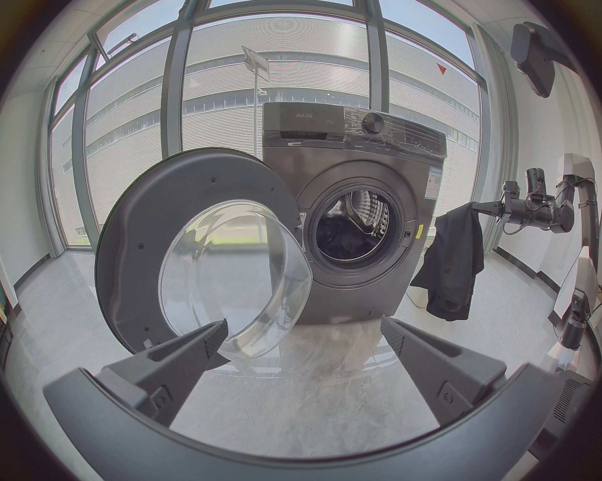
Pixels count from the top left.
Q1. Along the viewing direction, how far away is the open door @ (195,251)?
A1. About 21.2 centimetres.

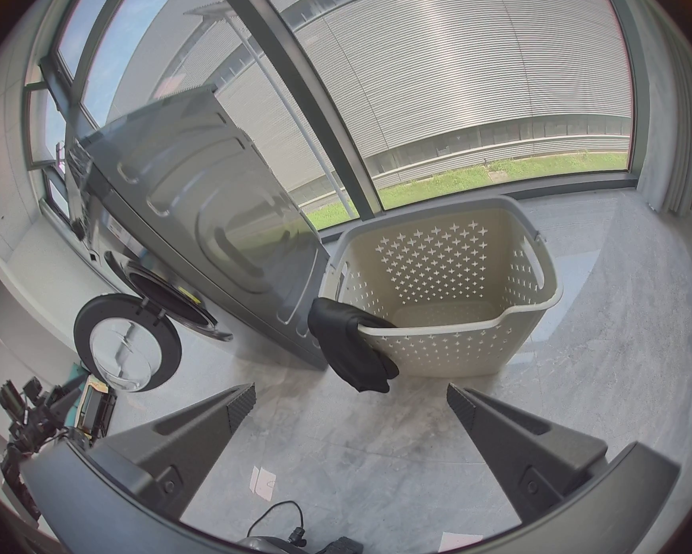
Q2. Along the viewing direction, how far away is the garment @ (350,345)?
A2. About 31.6 centimetres.

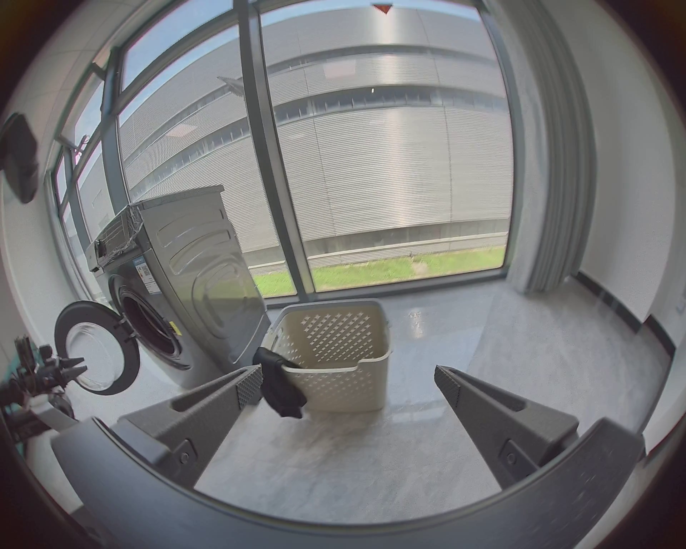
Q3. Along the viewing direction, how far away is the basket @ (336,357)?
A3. About 79.1 centimetres.

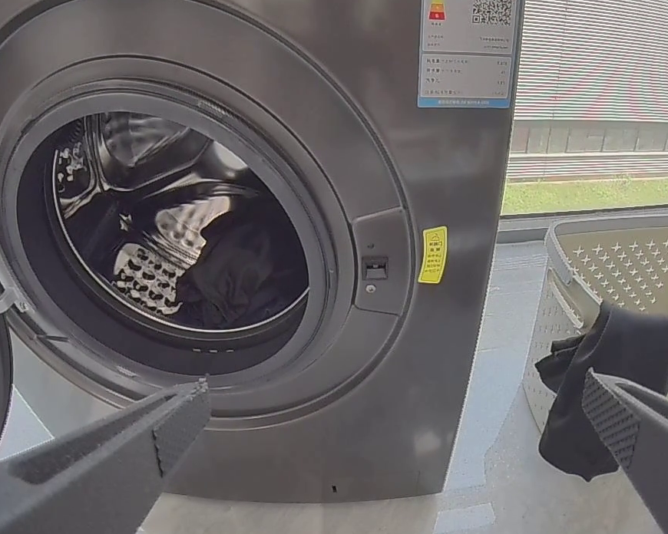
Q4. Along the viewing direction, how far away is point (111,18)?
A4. About 22.4 centimetres.

